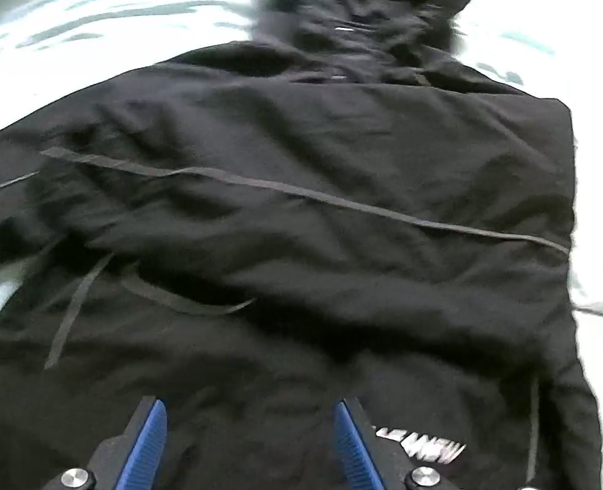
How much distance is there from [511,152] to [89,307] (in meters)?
0.358

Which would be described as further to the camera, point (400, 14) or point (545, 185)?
point (400, 14)

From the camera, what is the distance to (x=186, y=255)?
0.257 metres

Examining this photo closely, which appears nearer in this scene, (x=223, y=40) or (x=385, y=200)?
(x=385, y=200)

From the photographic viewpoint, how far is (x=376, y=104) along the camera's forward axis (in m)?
0.305

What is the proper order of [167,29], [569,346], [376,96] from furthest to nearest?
[167,29] > [376,96] > [569,346]

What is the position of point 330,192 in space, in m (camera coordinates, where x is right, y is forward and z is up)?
(0.023, 0.285, 0.041)

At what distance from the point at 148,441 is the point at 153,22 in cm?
53.4

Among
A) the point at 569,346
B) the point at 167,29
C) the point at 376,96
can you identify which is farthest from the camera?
the point at 167,29

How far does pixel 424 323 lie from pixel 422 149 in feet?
0.466

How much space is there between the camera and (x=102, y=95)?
349 mm

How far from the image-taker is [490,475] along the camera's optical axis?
7.43 inches

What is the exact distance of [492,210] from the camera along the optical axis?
0.265m

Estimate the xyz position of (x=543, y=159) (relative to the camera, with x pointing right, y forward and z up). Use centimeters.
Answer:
(20.4, 26.1, 8.0)

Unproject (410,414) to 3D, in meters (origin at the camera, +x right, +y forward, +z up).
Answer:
(0.071, 0.210, -0.103)

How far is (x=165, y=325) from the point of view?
243mm

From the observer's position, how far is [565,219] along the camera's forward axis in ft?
0.842

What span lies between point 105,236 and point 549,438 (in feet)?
1.247

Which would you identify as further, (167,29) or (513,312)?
(167,29)

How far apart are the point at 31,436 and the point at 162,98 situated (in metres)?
0.320

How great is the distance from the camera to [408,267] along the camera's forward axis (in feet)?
0.857

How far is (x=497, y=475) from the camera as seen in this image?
18.9 centimetres

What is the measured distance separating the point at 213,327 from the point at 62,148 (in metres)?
0.238
